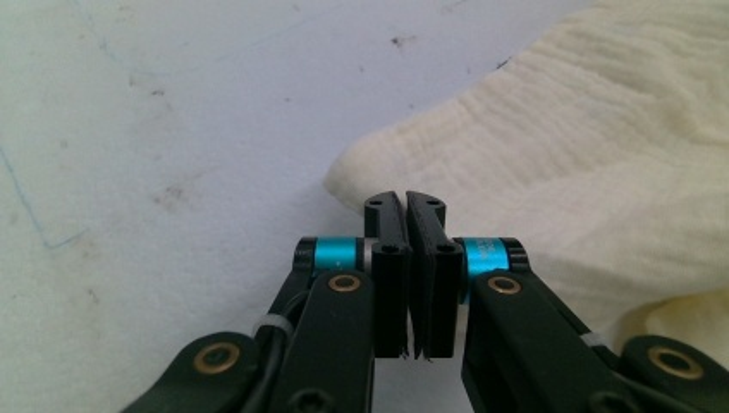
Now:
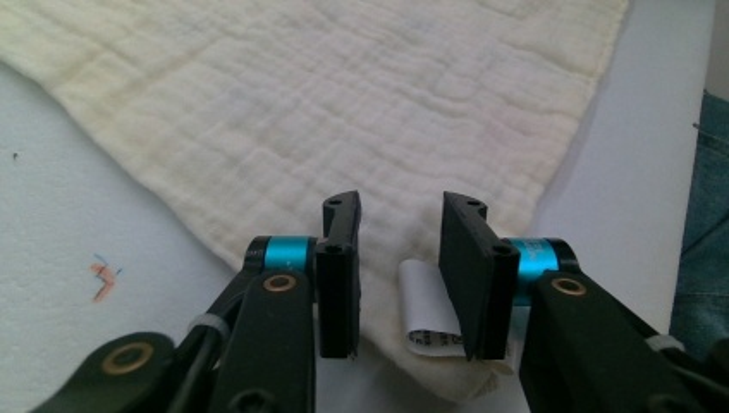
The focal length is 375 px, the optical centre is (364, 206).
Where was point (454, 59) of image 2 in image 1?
out of view
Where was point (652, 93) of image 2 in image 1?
out of view
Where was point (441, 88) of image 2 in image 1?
out of view
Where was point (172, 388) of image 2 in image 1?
on the gripper
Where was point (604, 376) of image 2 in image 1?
on the gripper
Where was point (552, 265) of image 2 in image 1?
on the gripper
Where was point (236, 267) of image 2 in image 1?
hidden
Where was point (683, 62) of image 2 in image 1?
out of view
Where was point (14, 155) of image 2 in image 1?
hidden
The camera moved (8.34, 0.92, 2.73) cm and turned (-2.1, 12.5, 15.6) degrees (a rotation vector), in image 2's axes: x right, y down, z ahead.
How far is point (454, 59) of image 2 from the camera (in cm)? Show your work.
In image 1: out of view, so can't triangulate
Depth: about 16.0 cm
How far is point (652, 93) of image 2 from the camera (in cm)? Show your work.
In image 1: out of view, so can't triangulate
Depth: about 16.7 cm
